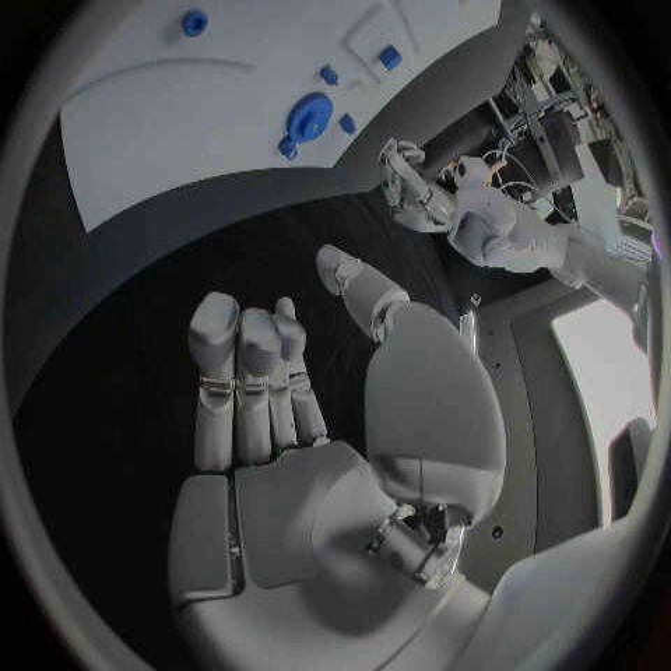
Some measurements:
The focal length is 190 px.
Which is nearer to us in this shot, the spot at 333,133 or the spot at 326,397?
Answer: the spot at 333,133
Tell me the distance from the camera to the spot at 489,313. [inches] No need to be exact.
Answer: 86 in
When you look at this photo, can you tell me which of the two, the spot at 281,176 or the spot at 195,158, is positioned farther away from the camera that took it?
Answer: the spot at 281,176
how far the spot at 195,158 from the spot at 361,201
[inches] No need to be exact.
Answer: 51 in
The spot at 361,201 — depth in inches? No need to be exact.
Answer: 47 in
camera to the spot at 312,164 distance pls
[inches] No need to be exact.
Answer: 11 in
how far is it the spot at 489,313 to the spot at 333,133
[inches] No need to be exact.
Answer: 122 in
